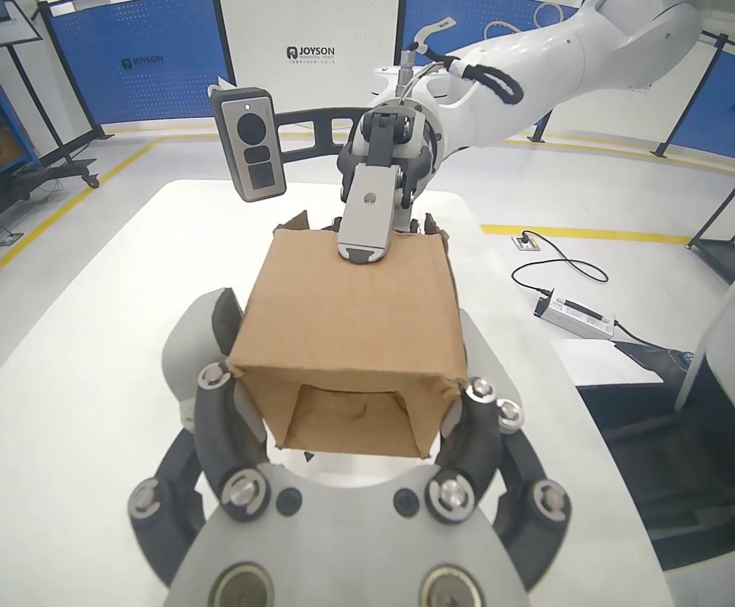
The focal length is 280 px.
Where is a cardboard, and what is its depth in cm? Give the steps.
Pixel: (348, 357)
Edge pixels: (239, 330), (462, 337)
Size in the image = sqrt((462 - 239)^2 + (337 - 330)^2) = 223 px
Actual size: about 7.9 cm
Distance from the camera = focal length * actual size / size in the image = 280 * 7.9 / 223 = 9.9 cm
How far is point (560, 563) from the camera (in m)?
0.175
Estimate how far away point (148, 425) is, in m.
0.228
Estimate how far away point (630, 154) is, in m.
2.530
